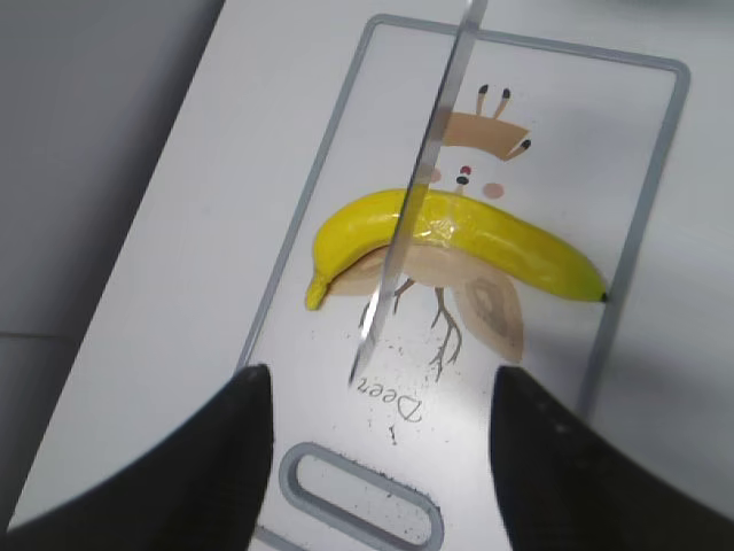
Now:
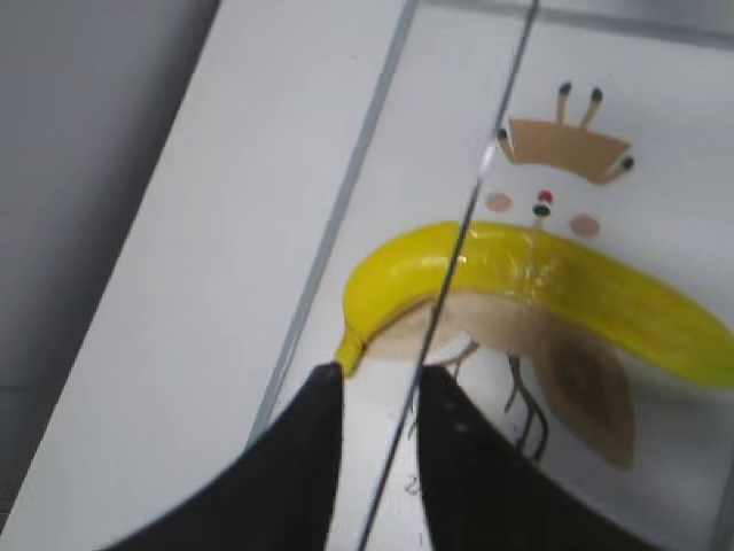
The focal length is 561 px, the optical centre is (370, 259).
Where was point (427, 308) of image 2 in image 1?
[376, 256]
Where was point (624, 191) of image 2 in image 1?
[522, 165]
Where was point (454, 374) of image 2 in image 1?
[396, 303]
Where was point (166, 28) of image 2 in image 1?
[174, 36]
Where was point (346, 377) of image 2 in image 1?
[315, 308]
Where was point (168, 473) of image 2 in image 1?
[173, 390]
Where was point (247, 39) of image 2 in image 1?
[239, 46]
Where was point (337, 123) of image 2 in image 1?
[311, 114]
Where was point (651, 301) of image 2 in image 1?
[537, 245]
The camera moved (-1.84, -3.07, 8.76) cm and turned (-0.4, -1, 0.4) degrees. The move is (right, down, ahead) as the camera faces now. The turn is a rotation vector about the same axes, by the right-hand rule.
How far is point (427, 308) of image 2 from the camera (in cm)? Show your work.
In image 1: (376, 256)
Lens distortion: small
Without the rotation = (376, 256) rotated by (0.4, 1, -0.4) degrees = (386, 252)
Disparity in y = 252 − 308 = -56 px
Pixels from centre = 252 − 259 = -7 px
Depth = (focal length × move down − pixels from centre × move ahead) / disparity = (561 × (-3.07) − (-7) × 8.76) / (-56) = (-1722.27 − (-61.32)) / (-56) = -1660.95 / (-56) = 29.7 cm
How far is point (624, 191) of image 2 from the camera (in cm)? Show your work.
In image 1: (522, 165)
Lens distortion: small
Without the rotation = (522, 165) rotated by (0.4, 1, -0.4) degrees = (532, 159)
Disparity in x = 532 − 624 = -92 px
Pixels from centre = 532 − 370 = 162 px
Depth = (focal length × move right − pixels from centre × move ahead) / disparity = (561 × (-1.84) − 162 × 8.76) / (-92) = (-1032.24 − 1419.12) / (-92) = -2451.36 / (-92) = 26.6 cm
